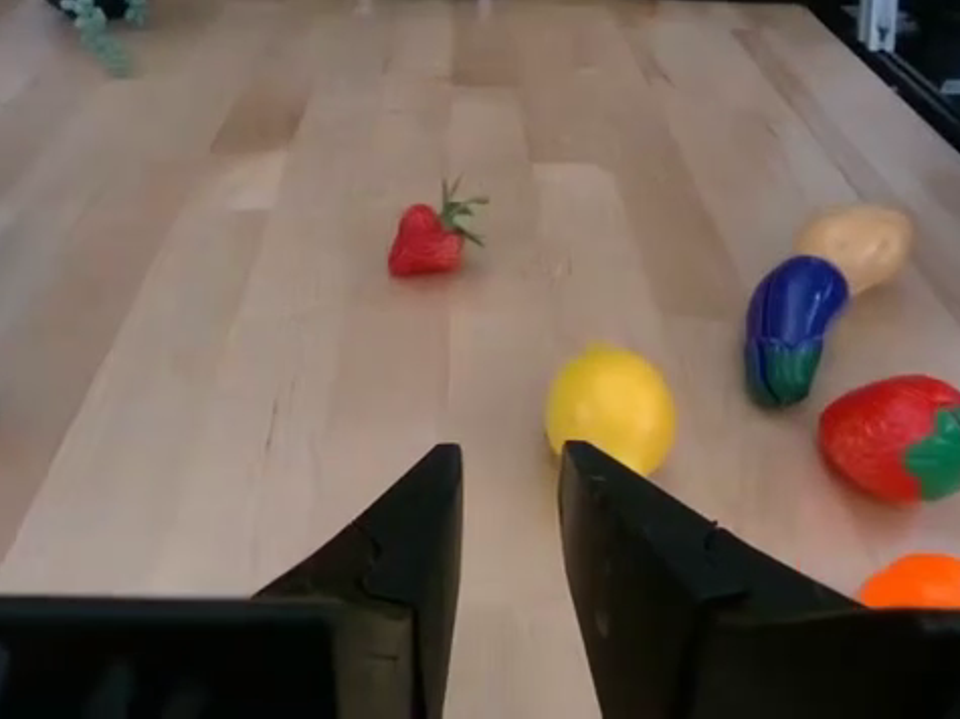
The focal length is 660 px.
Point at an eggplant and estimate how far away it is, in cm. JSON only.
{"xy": [803, 291], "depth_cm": 26.4}
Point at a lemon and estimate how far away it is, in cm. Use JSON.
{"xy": [609, 408], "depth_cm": 20.8}
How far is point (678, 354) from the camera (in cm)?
27.8
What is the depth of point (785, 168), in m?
0.390
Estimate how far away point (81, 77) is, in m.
0.438
